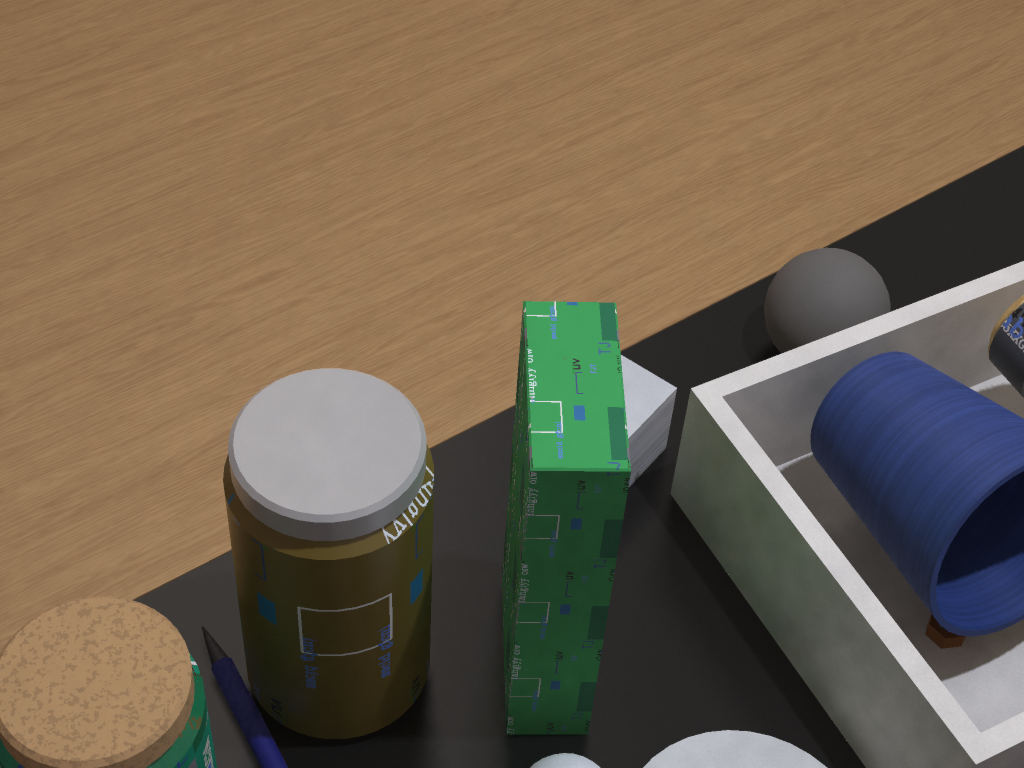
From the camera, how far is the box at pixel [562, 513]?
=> 606 mm
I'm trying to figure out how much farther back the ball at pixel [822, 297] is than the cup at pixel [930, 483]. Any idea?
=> 129 mm
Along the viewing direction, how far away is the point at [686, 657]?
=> 752 mm
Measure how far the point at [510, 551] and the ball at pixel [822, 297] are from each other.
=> 215 mm
